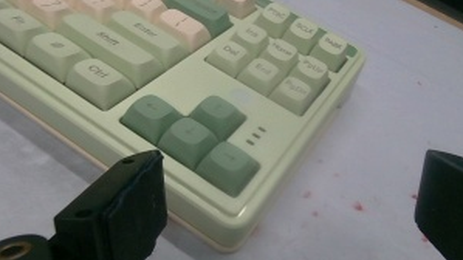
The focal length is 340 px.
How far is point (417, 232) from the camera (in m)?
0.171
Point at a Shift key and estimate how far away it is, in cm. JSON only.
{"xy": [90, 34], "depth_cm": 15.2}
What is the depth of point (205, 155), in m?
0.133
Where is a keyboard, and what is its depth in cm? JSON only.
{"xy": [168, 62], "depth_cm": 16.0}
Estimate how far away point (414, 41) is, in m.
0.322
